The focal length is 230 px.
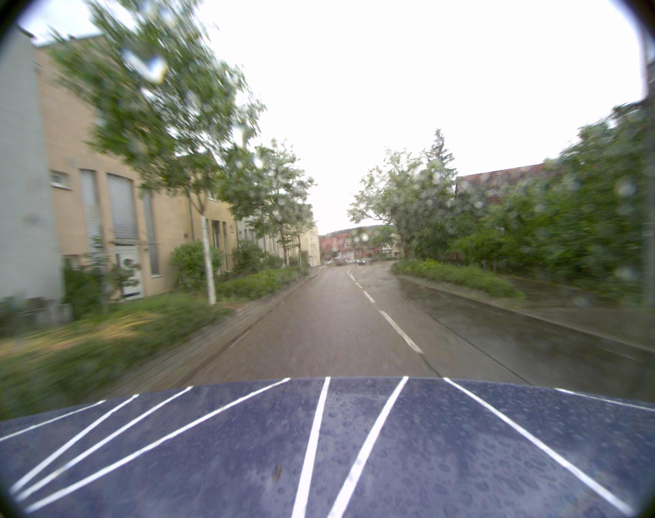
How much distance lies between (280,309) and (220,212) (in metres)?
13.2

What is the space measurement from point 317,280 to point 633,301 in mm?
16200

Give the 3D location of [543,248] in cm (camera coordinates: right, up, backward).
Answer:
(845, 51, -903)

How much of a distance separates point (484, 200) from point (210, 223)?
25.7 m

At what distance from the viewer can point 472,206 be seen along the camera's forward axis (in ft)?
79.2

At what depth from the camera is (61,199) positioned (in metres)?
7.20

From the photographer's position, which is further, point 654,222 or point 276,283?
point 276,283

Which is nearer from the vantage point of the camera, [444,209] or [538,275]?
[538,275]

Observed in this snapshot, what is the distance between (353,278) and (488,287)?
13.3 meters

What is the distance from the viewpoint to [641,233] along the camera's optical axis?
5338mm

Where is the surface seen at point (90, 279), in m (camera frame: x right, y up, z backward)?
(-6.95, -0.52, -6.70)

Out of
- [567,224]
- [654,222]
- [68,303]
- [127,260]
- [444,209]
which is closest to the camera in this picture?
[654,222]

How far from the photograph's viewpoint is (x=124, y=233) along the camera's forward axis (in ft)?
30.0

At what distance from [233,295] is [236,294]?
0.13 meters

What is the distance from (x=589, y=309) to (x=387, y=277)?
48.7ft

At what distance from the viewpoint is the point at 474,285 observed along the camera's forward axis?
27.3ft

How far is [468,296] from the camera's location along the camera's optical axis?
844cm

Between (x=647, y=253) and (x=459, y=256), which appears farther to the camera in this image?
(x=459, y=256)

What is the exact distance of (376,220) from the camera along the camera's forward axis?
2344 cm

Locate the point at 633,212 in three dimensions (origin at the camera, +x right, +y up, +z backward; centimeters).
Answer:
(772, 123, -582)

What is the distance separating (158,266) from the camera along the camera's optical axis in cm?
1041

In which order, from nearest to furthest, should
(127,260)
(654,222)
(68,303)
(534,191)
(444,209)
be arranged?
(654,222) < (68,303) < (127,260) < (534,191) < (444,209)

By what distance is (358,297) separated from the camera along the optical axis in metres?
10.1
